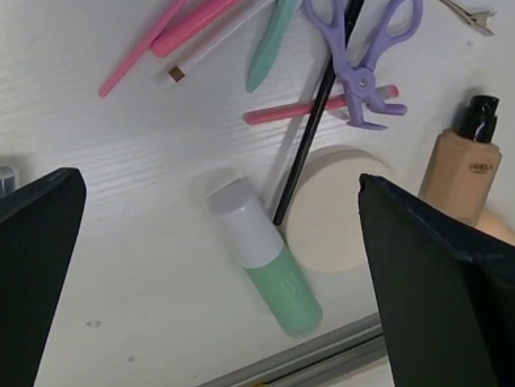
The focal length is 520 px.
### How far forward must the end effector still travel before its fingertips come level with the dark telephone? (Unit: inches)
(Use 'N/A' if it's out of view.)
N/A

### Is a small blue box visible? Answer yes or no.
No

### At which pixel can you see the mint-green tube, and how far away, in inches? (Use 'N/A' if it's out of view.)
x=271, y=266, 12 inches

